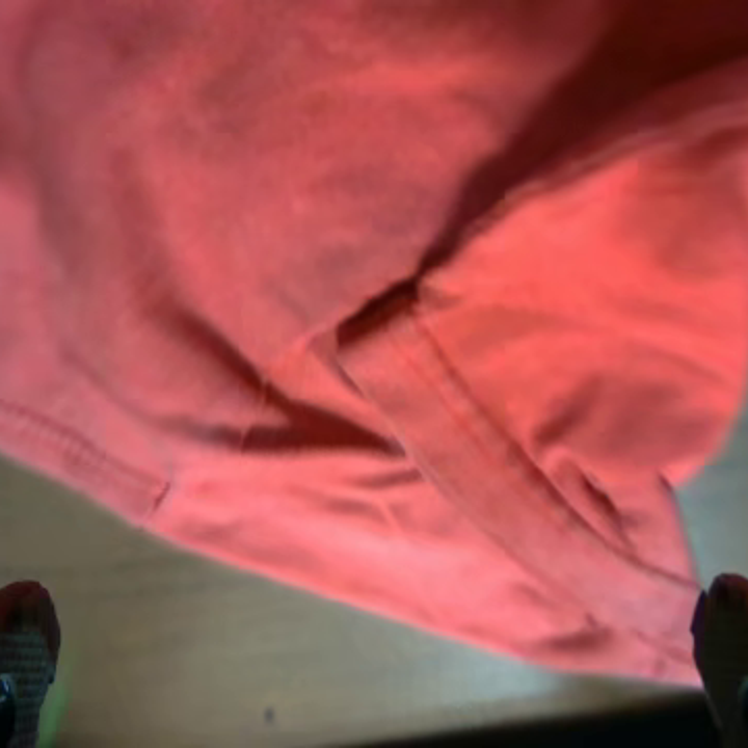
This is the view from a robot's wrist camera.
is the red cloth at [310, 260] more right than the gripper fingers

no

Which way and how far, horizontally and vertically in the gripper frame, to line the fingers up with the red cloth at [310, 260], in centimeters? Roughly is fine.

left by 1 and up by 3

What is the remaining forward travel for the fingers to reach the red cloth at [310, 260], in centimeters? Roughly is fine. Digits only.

6

